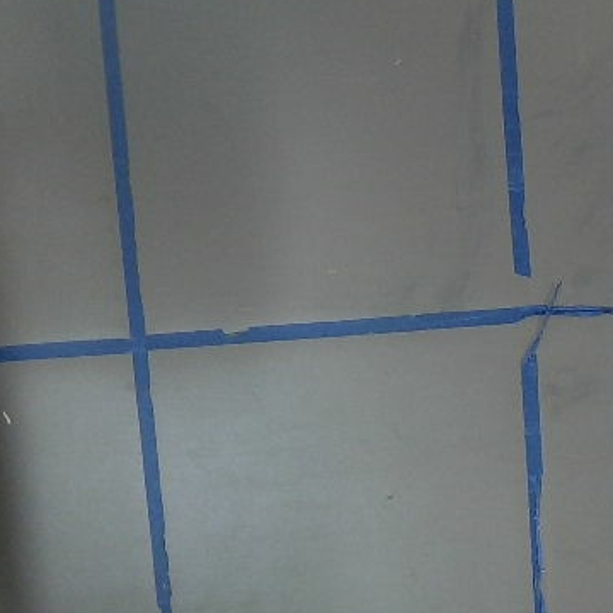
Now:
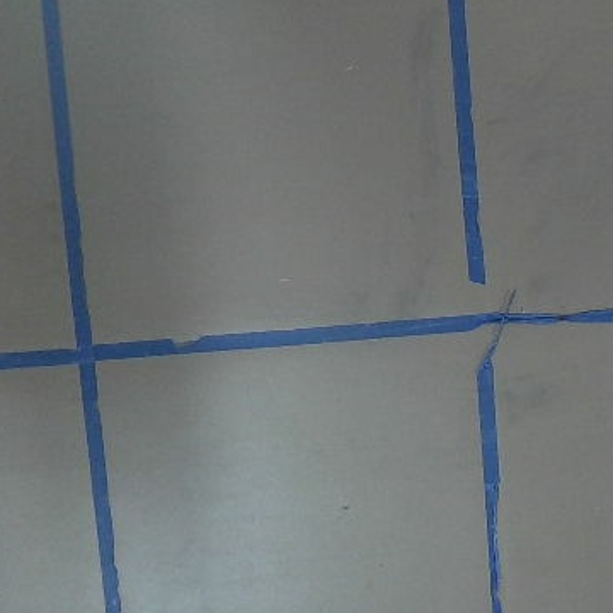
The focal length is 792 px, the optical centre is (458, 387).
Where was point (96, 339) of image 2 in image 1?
[149, 329]
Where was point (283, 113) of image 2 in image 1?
[332, 107]
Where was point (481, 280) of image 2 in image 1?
[526, 272]
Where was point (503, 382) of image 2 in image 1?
[547, 374]
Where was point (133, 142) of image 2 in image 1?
[186, 136]
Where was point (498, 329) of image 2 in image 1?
[542, 321]
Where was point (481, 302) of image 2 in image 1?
[525, 294]
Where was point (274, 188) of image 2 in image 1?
[323, 181]
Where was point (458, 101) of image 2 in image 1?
[505, 94]
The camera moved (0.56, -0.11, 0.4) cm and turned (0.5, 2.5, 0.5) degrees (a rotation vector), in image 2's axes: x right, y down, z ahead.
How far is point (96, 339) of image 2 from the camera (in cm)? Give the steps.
Match in image 1: (149, 329)
Lens distortion: small
Corrected for the turn = (149, 329) rotated by (-0.5, -2.5, -0.5) degrees = (108, 338)
Parallax in x = 108 - 96 = 12 px
Pixels from centre = 108 - 458 = -350 px
Depth = (focal length * move right - pixels from centre * move ahead) / parallax = (792 * 0.56 - (-350) * 0.4) / 12 = (443.52 - (-140)) / 12 = 583.52 / 12 = 48.6 cm
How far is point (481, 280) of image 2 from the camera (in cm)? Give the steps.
Match in image 1: (526, 272)
Lens distortion: small
Corrected for the turn = (526, 272) rotated by (-0.5, -2.5, -0.5) degrees = (490, 279)
Parallax in x = 490 - 481 = 9 px, too small to triangulate
Estimated depth: about 48.6 cm
